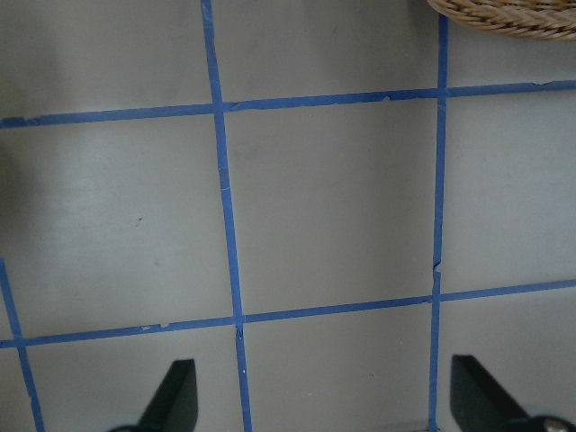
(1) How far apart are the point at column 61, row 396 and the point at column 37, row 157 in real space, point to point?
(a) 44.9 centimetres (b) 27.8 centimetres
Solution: b
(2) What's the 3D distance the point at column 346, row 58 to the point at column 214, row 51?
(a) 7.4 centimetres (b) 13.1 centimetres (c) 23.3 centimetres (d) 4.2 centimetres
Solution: b
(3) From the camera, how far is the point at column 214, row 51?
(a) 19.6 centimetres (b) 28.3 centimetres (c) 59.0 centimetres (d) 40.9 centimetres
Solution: d
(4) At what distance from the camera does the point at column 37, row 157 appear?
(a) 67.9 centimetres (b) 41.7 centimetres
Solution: b
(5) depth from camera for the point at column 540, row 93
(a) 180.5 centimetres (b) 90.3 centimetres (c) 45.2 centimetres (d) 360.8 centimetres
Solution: c
